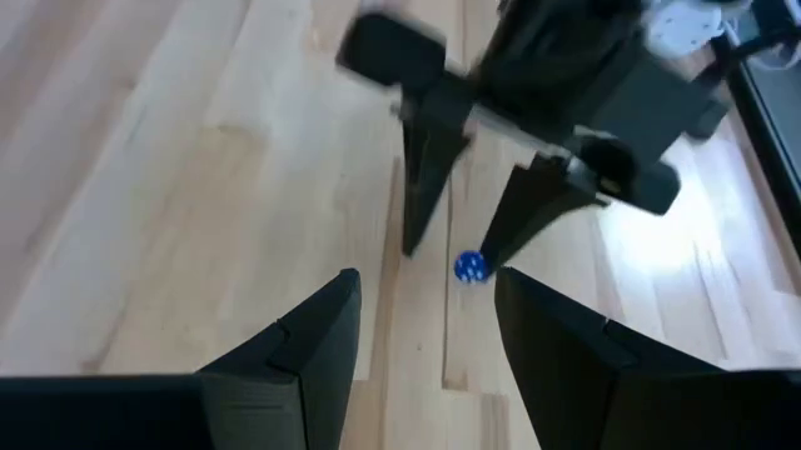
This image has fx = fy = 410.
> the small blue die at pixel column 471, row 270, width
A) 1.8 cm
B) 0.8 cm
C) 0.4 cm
A) 1.8 cm
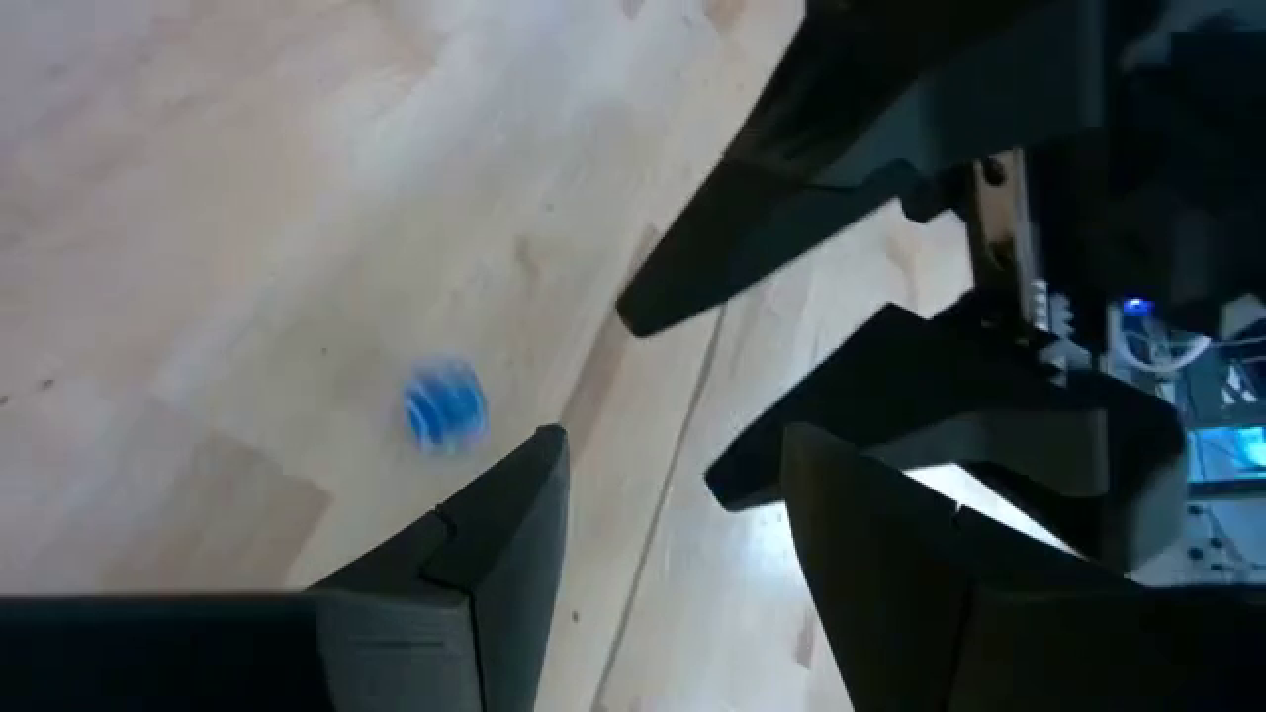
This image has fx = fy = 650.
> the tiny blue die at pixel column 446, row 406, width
2.1 cm
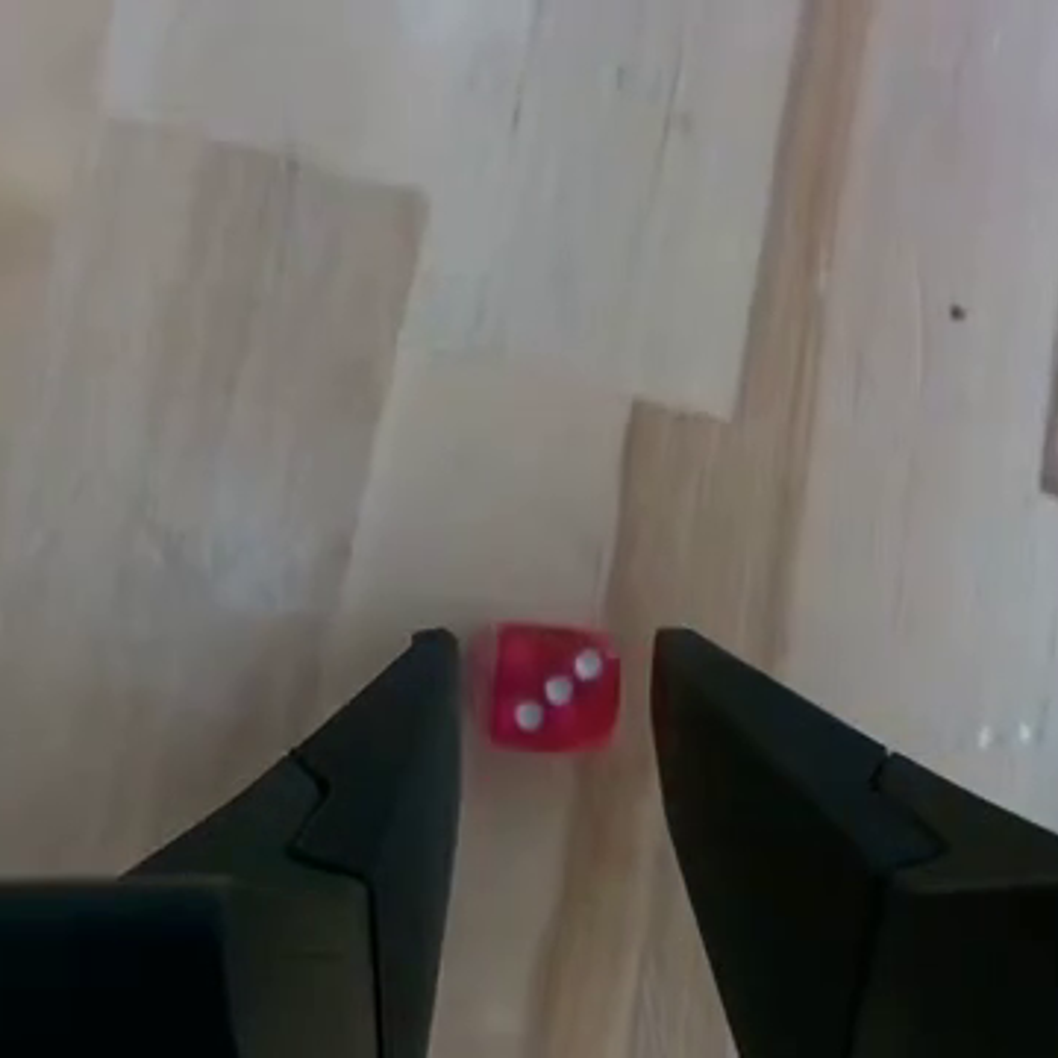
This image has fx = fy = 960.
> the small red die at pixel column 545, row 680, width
1.6 cm
